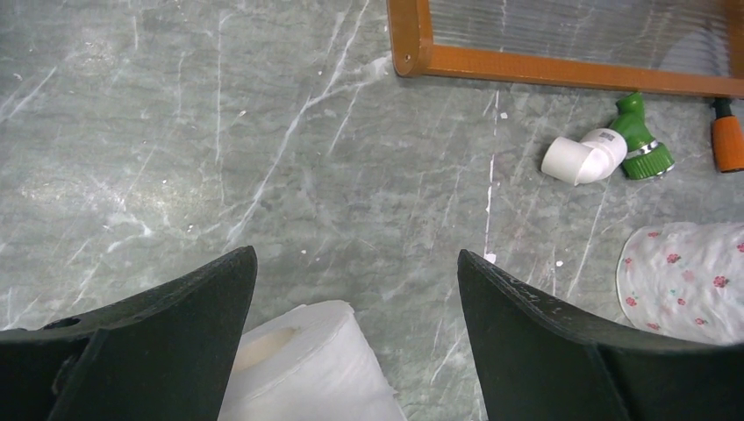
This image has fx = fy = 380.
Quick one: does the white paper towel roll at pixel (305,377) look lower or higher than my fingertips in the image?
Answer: lower
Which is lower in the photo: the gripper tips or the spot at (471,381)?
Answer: the spot at (471,381)
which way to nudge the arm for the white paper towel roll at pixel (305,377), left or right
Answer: left
